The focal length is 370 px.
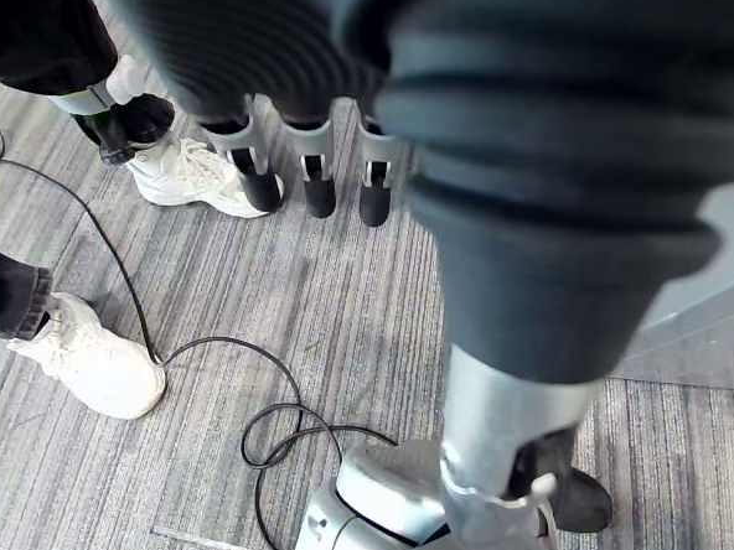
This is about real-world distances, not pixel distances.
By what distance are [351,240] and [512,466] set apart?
1.698ft

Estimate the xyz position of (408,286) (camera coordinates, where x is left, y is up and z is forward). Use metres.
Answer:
(-0.061, -0.018, 0.550)

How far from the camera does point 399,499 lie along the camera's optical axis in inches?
6.67

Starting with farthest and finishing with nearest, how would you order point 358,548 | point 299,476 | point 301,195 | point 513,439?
point 301,195 > point 299,476 > point 358,548 > point 513,439

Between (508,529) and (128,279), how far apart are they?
2.222 feet

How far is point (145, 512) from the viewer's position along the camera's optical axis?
0.488m

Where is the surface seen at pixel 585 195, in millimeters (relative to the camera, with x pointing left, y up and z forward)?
(-27, 10, 47)

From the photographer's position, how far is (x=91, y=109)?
0.488m

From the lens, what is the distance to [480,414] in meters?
0.080

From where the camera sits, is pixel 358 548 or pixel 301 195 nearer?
pixel 358 548

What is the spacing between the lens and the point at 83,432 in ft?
1.776

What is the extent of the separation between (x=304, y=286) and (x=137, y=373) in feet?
0.835

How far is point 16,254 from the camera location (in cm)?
68.4

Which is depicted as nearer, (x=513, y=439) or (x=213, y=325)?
(x=513, y=439)

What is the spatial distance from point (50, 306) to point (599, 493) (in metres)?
0.694

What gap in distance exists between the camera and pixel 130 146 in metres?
0.558

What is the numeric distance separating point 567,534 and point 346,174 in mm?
580

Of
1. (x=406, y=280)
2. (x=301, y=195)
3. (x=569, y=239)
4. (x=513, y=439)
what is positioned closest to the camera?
(x=569, y=239)

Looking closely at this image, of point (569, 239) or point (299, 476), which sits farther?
point (299, 476)

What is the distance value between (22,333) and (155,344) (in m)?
0.159

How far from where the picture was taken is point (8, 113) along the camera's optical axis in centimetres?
84.1

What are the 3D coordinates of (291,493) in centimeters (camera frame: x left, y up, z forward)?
(9.4, -27.6, 47.0)

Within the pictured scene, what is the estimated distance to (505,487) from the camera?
0.098 m
